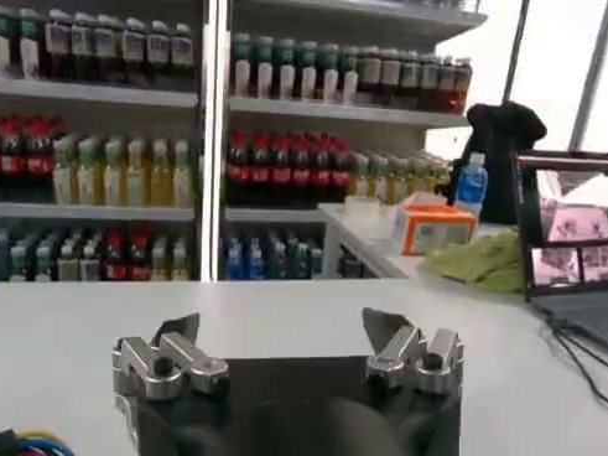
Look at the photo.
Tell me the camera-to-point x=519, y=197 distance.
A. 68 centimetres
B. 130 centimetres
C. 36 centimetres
A
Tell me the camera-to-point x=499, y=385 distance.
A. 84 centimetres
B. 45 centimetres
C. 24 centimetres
B
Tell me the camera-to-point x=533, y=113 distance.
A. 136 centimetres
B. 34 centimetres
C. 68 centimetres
A
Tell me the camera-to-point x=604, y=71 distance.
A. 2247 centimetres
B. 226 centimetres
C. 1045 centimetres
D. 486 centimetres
B
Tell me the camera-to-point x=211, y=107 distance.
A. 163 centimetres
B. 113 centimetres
B
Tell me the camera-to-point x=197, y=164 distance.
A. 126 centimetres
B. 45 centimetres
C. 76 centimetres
A
